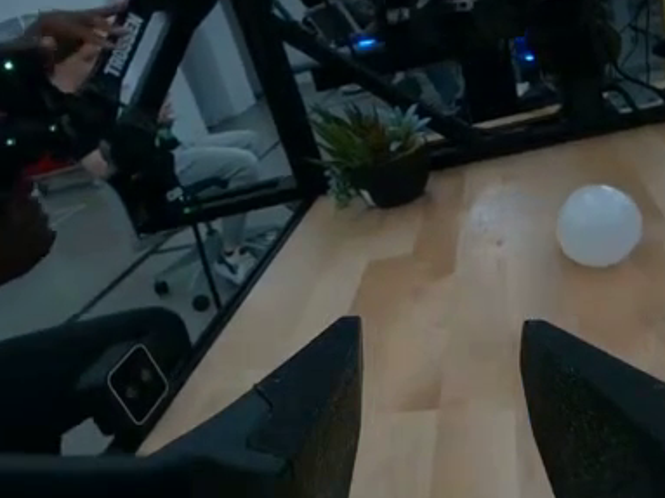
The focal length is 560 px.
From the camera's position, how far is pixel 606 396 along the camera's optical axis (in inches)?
2.78

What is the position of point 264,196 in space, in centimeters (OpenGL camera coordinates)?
(-9.0, 7.1, -78.3)

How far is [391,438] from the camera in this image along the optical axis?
1.036 feet

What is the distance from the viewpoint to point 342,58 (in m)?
0.69

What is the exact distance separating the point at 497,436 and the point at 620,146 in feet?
1.41

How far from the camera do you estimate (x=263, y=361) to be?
0.43 meters

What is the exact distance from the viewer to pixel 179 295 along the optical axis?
8.316ft

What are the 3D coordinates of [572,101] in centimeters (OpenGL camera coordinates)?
(28.1, 17.4, -63.8)

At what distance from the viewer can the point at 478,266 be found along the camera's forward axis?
1.502 ft

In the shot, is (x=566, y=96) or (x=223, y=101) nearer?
(x=566, y=96)

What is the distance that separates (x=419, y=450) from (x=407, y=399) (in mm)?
44

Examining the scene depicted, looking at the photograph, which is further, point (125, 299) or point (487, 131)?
point (125, 299)

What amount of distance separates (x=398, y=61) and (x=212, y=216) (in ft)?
1.30

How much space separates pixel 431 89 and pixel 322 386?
61.6 centimetres

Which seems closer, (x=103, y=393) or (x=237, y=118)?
(x=103, y=393)

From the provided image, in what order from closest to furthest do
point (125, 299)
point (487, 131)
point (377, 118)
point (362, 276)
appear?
point (362, 276) < point (377, 118) < point (487, 131) < point (125, 299)

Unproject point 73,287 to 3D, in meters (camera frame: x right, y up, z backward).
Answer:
(-1.325, -0.196, -3.064)

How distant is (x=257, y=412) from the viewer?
7.0cm

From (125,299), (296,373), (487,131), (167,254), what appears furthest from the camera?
(167,254)

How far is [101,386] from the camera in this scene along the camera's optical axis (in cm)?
37.6

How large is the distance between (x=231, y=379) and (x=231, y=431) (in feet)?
1.22

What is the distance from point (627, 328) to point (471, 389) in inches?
4.08

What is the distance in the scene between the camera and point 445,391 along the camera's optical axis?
1.101 ft
